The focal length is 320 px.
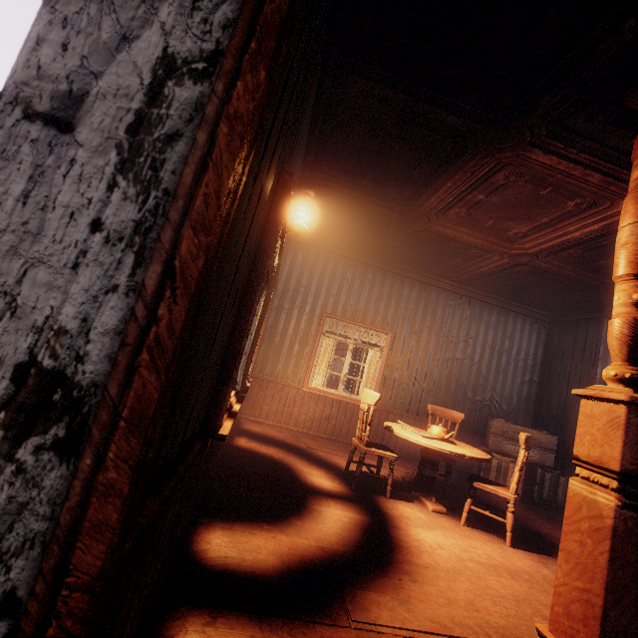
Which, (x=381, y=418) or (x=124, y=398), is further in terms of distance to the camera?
(x=381, y=418)

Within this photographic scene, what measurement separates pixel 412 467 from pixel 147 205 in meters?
6.55

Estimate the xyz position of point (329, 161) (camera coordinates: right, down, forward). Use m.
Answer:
(0.14, -2.07, 4.20)

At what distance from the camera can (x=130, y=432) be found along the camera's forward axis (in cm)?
41

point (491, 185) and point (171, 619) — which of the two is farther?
point (491, 185)

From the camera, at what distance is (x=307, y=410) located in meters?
6.45

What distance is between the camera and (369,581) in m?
2.23

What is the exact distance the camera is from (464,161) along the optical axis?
11.7 ft

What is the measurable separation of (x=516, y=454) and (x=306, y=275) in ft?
17.7

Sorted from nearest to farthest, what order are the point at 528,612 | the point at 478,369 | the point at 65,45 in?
1. the point at 65,45
2. the point at 528,612
3. the point at 478,369

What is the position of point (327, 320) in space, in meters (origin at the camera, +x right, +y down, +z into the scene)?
(0.18, 0.03, 6.75)

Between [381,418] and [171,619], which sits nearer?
[171,619]

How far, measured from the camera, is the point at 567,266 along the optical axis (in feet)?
17.1

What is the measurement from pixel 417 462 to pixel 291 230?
17.6 feet

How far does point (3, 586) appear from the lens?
374 mm

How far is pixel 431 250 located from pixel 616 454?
4.65 metres

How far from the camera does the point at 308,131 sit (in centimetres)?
329

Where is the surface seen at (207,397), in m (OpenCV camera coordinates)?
(-0.55, 0.39, 1.59)

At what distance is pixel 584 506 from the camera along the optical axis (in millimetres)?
1883

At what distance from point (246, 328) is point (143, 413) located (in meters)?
1.45

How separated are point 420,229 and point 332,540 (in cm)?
454

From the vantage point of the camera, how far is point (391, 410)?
6.76m

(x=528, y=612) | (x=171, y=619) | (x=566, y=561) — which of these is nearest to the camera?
(x=171, y=619)
